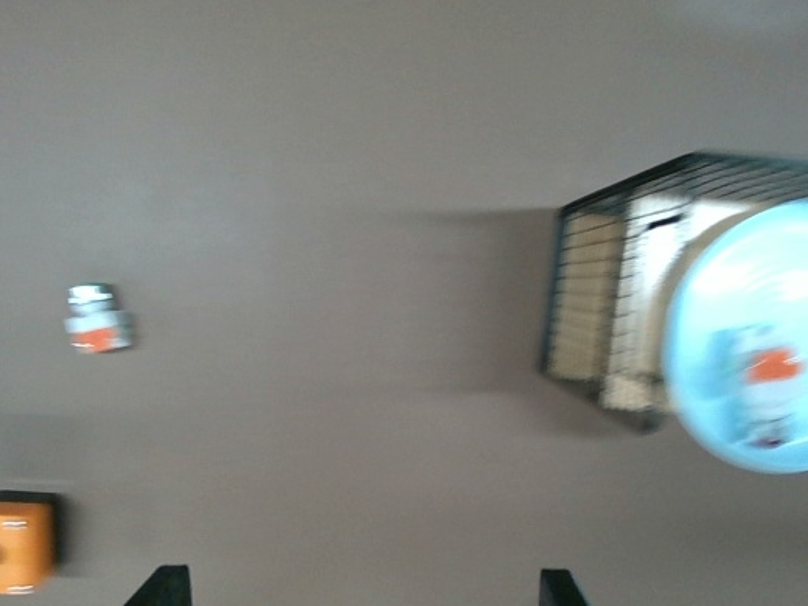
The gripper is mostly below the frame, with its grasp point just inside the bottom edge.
Q1. Does reaching the plate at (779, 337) mean moving the hand left or right?
a) left b) right
A1. b

Q2. how far forward along the approach axis is the plate relative to the finger tips
a) 65 mm b) 129 mm c) 256 mm
A2. c

Q3. Find the gripper-frame vertical offset from the pointing axis to the plate.
a) down by 66 mm b) up by 66 mm
A3. b

